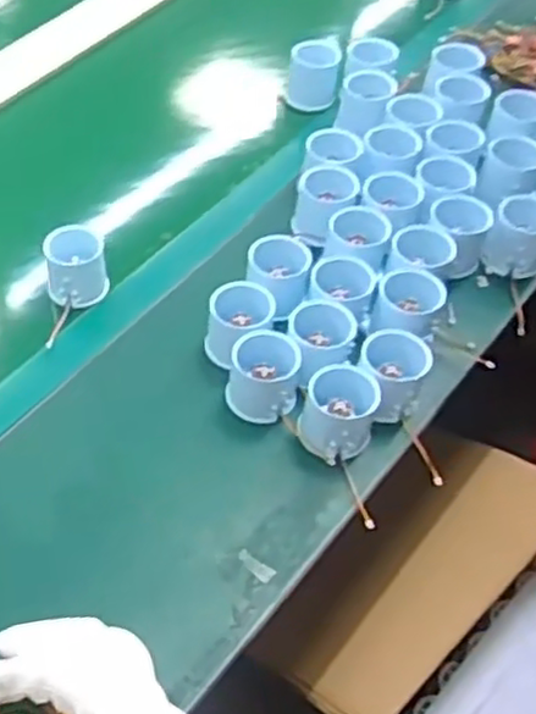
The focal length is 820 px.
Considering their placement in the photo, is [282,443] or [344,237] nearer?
[282,443]

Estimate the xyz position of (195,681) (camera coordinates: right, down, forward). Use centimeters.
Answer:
(-4.8, 21.5, 52.4)

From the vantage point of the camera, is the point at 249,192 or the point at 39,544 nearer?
the point at 39,544

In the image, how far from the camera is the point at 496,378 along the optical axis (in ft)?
5.573

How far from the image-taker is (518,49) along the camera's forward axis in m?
1.040

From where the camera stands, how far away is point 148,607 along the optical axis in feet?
1.836

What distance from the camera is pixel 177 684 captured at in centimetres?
52.4

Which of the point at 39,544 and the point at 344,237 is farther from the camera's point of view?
the point at 344,237

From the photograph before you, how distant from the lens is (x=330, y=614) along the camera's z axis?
0.879m

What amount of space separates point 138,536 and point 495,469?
555 mm

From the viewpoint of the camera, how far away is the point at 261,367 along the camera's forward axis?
0.654 metres

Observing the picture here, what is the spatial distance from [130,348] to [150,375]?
32mm

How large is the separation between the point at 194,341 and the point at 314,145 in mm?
247

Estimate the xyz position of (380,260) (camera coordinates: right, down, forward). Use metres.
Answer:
(0.093, -0.081, 0.760)

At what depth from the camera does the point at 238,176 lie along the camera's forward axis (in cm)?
89.8

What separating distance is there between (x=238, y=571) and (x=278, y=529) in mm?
49

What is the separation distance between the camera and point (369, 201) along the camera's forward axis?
79.2 centimetres

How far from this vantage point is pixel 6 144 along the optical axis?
5.775 feet

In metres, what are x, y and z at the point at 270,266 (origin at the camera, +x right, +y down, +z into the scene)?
(-0.002, -0.074, 0.724)

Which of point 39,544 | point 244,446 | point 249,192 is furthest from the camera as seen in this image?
point 249,192

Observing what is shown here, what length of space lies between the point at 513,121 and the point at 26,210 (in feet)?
4.157

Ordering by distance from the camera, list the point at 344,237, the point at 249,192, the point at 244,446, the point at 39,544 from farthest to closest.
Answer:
1. the point at 249,192
2. the point at 344,237
3. the point at 244,446
4. the point at 39,544

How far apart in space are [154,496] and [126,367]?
0.393 feet
